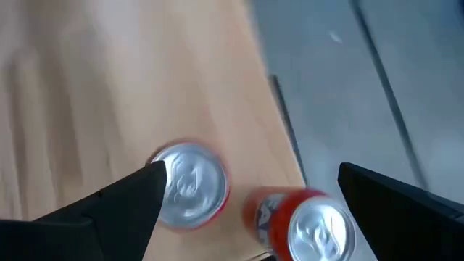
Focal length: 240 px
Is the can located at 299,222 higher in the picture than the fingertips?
no
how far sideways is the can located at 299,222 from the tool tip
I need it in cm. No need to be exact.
right: 3 cm
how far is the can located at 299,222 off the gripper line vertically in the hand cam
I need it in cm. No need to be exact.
down: 6 cm
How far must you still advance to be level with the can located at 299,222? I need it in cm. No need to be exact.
4 cm
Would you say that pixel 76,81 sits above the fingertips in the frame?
yes
